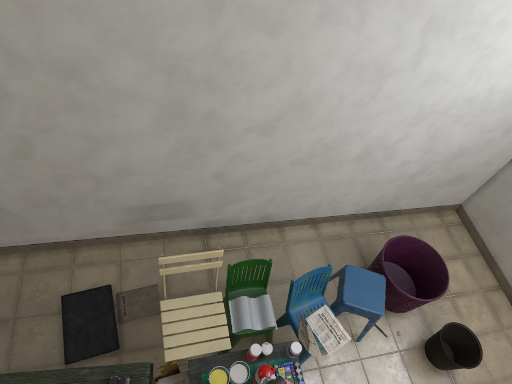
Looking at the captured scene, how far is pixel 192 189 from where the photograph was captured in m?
2.273

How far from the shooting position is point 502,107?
88.18 inches

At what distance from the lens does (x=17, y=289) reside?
230.9 centimetres

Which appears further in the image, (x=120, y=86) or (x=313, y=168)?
(x=313, y=168)

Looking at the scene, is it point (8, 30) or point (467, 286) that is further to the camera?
point (467, 286)

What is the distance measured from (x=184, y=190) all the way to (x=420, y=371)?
196.8 centimetres

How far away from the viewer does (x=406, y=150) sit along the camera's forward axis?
7.904 feet

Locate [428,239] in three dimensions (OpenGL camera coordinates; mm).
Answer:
(1461, -402, -3114)

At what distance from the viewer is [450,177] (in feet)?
9.332

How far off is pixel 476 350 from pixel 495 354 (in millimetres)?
383

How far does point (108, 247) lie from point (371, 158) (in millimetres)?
1895

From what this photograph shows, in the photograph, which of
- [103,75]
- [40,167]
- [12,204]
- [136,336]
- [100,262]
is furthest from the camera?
[100,262]

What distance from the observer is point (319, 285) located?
2152 mm

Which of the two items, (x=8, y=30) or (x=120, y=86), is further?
(x=120, y=86)

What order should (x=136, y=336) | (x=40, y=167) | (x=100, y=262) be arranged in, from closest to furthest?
(x=40, y=167) < (x=136, y=336) < (x=100, y=262)

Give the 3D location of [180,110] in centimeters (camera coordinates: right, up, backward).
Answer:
(-35.6, 38.4, -173.3)

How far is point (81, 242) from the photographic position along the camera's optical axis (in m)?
2.492

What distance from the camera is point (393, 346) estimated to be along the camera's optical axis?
252.4 centimetres

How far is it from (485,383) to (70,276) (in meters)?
2.870

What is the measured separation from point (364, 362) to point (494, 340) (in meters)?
1.057

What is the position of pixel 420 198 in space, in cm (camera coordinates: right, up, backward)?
(136.0, -5.4, -303.8)

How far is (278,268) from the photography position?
8.895 feet

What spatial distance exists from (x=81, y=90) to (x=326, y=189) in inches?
66.14
